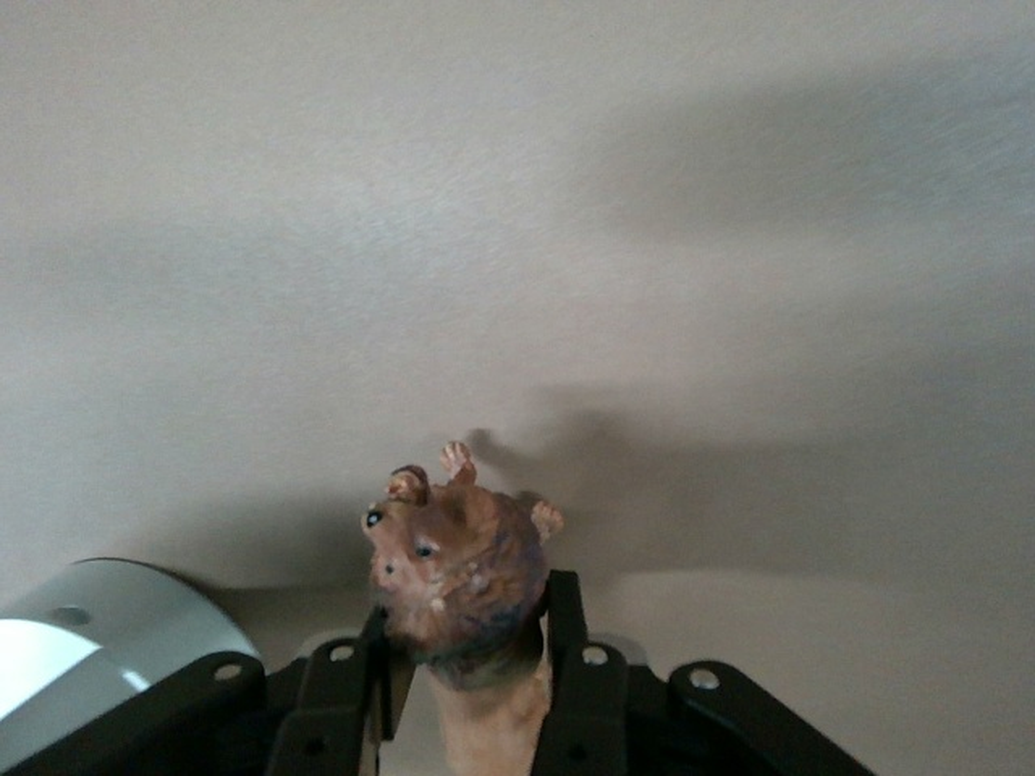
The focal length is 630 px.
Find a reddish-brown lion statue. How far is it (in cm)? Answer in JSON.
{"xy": [461, 552], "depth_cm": 11.7}
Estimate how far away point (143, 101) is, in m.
0.177
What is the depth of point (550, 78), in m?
0.154
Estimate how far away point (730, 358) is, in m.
0.164
